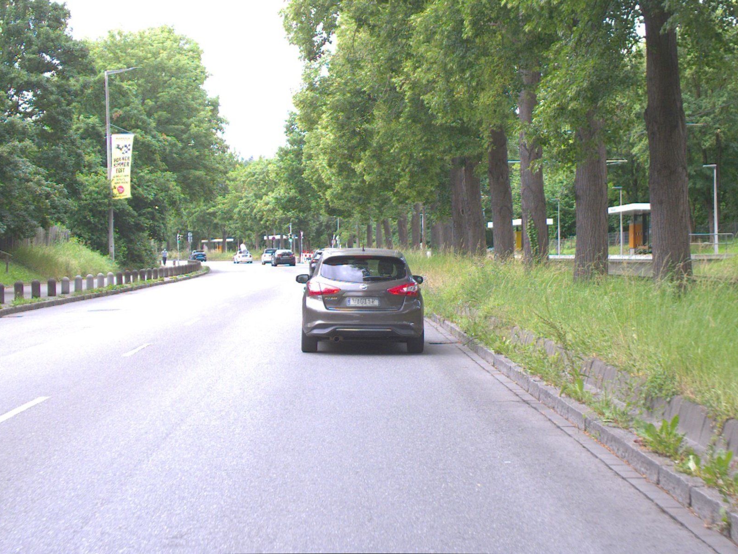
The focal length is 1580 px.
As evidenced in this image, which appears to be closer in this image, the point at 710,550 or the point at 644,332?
the point at 710,550

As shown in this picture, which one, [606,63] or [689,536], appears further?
[606,63]

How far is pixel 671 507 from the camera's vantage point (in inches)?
373

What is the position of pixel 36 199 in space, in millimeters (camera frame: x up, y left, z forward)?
(2605, 11240, 53301)

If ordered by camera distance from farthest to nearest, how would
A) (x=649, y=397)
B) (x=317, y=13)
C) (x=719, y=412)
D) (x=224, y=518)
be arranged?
(x=317, y=13), (x=649, y=397), (x=719, y=412), (x=224, y=518)

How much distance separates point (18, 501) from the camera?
933 centimetres

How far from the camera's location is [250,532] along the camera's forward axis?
28.0ft

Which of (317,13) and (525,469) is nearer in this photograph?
(525,469)

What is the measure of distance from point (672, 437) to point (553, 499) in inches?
60.2

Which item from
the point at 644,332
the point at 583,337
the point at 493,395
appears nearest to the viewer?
the point at 644,332

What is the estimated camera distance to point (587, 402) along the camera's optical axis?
14.2m

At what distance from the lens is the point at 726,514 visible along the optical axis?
28.0 feet

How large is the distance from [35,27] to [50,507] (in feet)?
188

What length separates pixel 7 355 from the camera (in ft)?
72.4

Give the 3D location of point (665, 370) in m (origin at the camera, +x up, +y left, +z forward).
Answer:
(-0.75, -2.37, 12.66)

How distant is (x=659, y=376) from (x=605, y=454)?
164 cm

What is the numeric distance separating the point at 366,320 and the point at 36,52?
45727mm

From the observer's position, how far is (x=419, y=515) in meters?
9.15

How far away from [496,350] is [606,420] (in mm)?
9030

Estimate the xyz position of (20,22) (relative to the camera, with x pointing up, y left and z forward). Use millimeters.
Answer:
(10238, 14098, 63840)

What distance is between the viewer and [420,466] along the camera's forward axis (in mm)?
11131

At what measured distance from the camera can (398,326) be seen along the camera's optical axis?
71.0 ft

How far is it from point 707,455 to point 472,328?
52.3 feet
